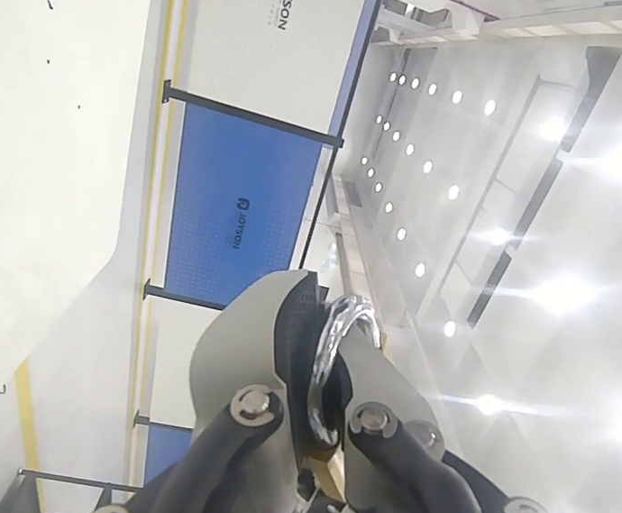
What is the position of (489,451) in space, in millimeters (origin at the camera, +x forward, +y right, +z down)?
(3601, 1616, 1742)

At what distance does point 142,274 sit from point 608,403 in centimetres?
358.3

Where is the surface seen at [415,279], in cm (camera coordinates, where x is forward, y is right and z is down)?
(583.6, 141.9, 31.7)

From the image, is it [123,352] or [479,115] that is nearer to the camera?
[123,352]

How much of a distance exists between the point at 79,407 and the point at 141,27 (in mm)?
2583

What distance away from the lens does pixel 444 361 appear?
462.2cm

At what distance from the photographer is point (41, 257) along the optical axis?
0.41m

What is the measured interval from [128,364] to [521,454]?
3352mm

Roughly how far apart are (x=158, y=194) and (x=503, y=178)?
3.68 meters

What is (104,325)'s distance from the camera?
8.964ft

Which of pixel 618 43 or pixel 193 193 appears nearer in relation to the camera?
pixel 193 193

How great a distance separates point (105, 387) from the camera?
2.96m

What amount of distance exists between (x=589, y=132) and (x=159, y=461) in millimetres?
5121

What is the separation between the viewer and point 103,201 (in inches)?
21.78

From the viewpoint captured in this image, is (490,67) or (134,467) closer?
(134,467)

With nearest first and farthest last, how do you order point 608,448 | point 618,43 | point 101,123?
point 101,123 < point 608,448 < point 618,43

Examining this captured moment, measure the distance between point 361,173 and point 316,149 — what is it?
4706mm

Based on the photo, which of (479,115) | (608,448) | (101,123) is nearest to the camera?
(101,123)

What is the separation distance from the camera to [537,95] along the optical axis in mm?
4788

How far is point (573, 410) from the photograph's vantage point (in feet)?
9.92

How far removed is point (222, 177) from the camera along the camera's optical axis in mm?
3117

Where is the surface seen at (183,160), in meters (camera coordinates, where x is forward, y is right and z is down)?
(3.082, -0.867, -0.650)

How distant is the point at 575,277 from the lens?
3.44 m
